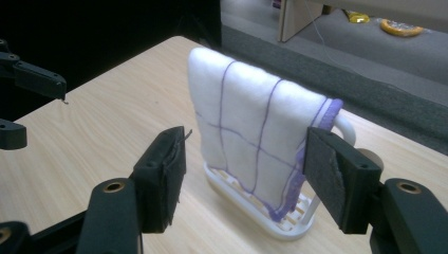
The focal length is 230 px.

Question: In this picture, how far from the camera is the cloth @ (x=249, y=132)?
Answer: 20.1 centimetres

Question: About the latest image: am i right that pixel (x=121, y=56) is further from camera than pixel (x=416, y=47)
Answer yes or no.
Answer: no

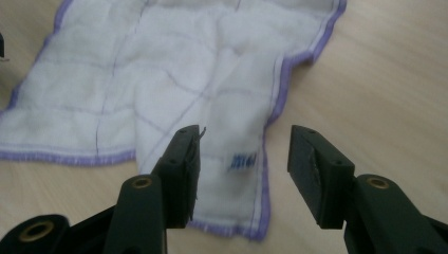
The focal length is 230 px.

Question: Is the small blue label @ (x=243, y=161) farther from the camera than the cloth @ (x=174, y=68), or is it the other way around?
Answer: the cloth

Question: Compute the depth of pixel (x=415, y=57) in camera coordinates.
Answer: 18.8 centimetres

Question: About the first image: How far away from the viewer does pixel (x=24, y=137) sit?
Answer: 16.8 centimetres

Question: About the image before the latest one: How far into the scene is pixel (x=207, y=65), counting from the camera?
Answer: 19.3 centimetres

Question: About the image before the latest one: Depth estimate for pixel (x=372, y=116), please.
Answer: 119.3 centimetres

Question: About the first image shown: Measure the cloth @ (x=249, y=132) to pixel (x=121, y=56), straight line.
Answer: 125.6 centimetres

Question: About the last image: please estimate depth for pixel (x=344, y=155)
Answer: 7.5 centimetres

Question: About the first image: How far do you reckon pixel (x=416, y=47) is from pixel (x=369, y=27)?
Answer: 34.6 centimetres

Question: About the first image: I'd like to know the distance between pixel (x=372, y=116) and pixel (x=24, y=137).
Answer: 138.6 centimetres

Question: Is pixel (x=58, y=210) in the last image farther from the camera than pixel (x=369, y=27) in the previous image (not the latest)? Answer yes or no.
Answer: no

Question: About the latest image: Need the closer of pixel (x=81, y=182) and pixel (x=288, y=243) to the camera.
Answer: pixel (x=288, y=243)

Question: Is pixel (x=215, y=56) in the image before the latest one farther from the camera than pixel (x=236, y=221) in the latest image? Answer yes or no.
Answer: yes

